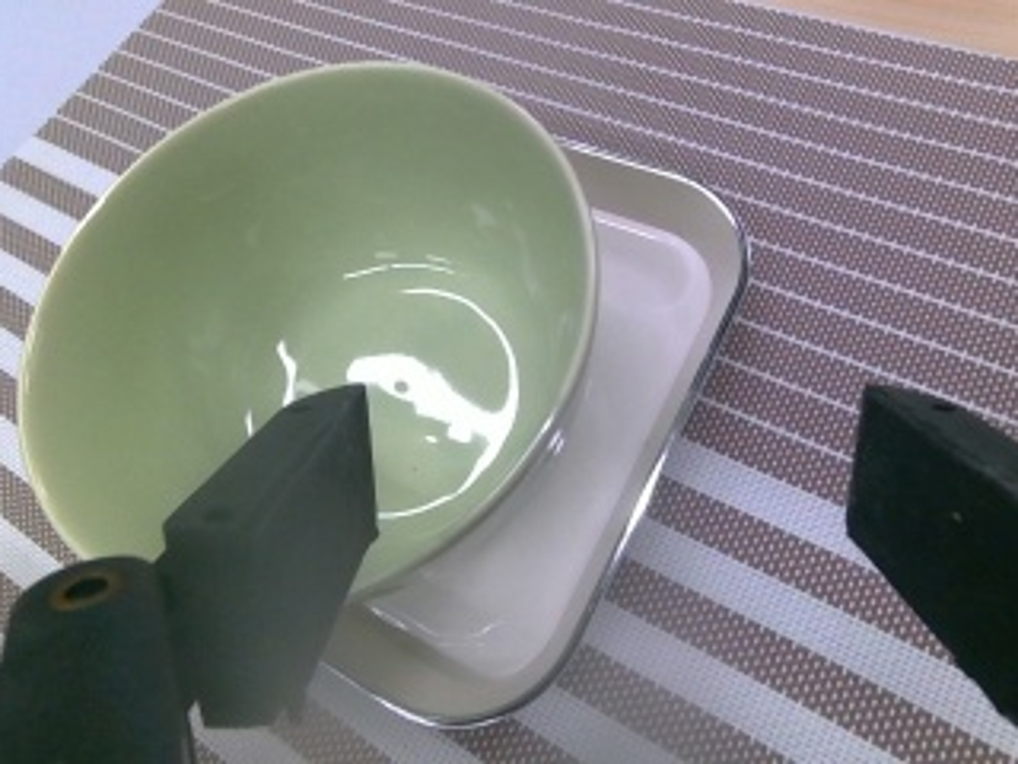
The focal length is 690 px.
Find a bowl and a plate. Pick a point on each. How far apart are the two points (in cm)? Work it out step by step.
Bowl: at (310, 288), depth ~ 19.6 cm
Plate: at (644, 348), depth ~ 19.1 cm
Gap in the image plane ~ 9.5 cm
Depth gap = 19.6 - 19.1 = 0.5 cm
Straight-line distance = sqrt(gap in the image plane**2 + depth gap**2) = sqrt(9.5**2 + 0.5**2) = 9.5 cm
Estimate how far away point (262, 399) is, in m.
0.190
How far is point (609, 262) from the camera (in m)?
0.204
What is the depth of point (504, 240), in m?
0.177
